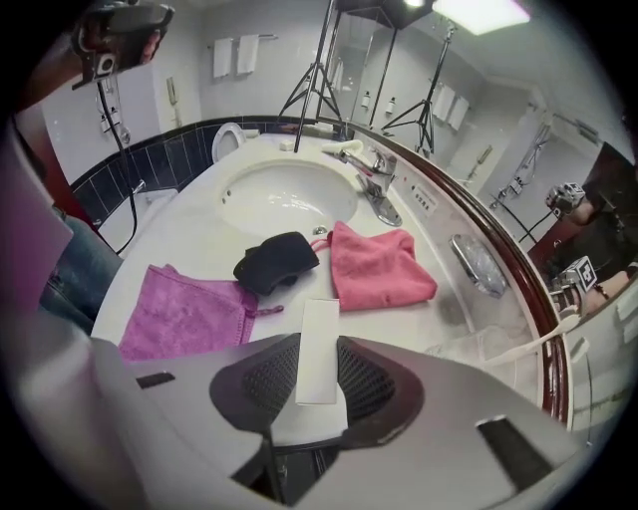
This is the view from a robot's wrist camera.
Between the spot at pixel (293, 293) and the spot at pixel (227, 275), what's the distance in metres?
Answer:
0.090 metres.
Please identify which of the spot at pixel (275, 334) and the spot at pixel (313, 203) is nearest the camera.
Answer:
The spot at pixel (275, 334).
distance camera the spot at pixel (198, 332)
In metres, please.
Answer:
0.116 metres.
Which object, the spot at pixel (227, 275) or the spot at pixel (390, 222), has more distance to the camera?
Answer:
The spot at pixel (390, 222).
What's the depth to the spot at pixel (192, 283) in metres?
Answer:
0.140 metres.
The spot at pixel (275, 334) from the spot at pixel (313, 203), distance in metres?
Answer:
0.433 metres.
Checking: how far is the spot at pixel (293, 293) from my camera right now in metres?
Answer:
0.178 metres.
